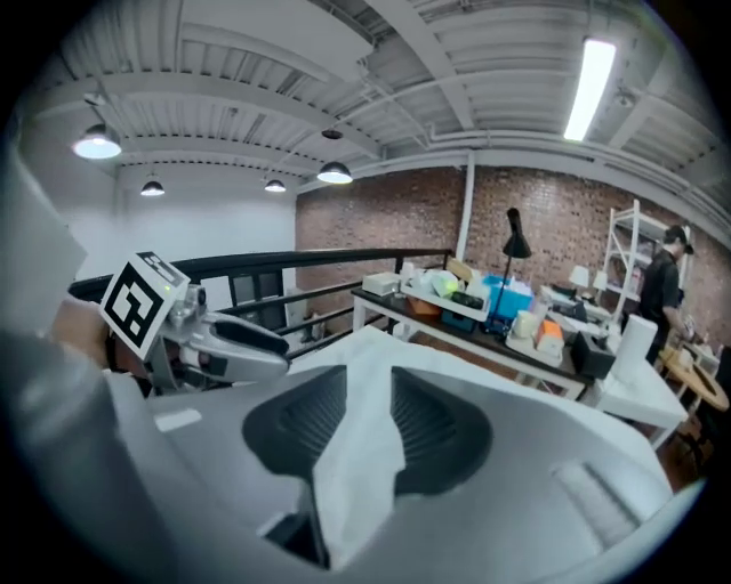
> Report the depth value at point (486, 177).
approximately 201 centimetres
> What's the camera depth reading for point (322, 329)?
approximately 515 centimetres
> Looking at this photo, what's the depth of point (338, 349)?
approximately 47 centimetres
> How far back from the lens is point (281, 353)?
approximately 20 centimetres
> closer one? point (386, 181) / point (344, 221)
point (386, 181)
